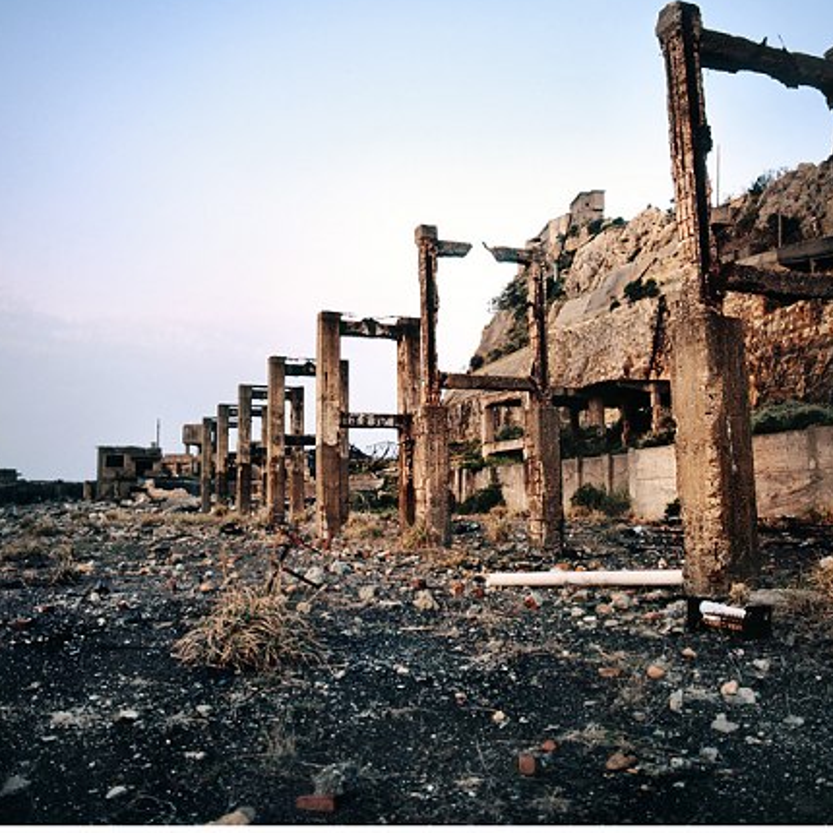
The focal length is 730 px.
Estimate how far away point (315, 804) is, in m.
2.945
